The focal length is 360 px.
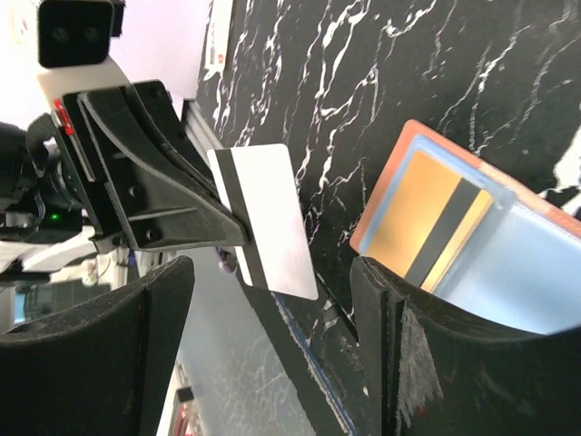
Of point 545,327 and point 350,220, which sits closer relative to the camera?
point 545,327

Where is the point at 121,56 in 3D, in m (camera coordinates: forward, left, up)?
(0.581, 0.279, 0.270)

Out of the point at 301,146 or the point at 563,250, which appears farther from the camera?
the point at 301,146

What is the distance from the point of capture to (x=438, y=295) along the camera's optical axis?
0.21 meters

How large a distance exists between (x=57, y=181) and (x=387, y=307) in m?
0.25

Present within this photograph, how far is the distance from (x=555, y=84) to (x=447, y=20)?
78mm

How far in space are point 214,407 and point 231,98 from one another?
50.0 centimetres

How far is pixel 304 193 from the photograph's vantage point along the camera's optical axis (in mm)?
344

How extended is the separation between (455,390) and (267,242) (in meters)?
0.14

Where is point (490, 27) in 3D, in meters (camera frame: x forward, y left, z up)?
(0.187, -0.105, 0.102)

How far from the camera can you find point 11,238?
0.31 m

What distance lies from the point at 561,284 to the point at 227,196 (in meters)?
0.16

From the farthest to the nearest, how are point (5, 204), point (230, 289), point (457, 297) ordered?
point (230, 289), point (5, 204), point (457, 297)

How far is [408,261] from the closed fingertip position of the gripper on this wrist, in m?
0.11

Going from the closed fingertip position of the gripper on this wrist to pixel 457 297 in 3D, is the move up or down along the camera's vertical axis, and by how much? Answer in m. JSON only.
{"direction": "down", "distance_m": 0.025}

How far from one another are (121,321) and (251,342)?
40.4 cm

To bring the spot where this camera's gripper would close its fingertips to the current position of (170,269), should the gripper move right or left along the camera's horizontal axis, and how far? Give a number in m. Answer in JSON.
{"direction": "left", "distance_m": 0.033}

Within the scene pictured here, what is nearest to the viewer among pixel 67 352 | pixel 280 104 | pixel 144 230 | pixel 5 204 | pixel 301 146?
pixel 67 352

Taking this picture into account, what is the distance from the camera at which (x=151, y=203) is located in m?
0.22

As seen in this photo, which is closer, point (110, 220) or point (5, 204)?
point (110, 220)

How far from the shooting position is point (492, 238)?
0.587ft

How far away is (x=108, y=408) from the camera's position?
0.252ft

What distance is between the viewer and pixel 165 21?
1.874 ft

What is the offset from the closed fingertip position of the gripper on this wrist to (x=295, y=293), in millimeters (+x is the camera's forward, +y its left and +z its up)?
(47, -10, -23)

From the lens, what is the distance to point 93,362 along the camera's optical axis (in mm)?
70

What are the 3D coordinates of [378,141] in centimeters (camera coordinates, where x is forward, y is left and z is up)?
(25.9, -6.3, 5.8)

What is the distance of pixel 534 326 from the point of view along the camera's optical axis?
0.535ft
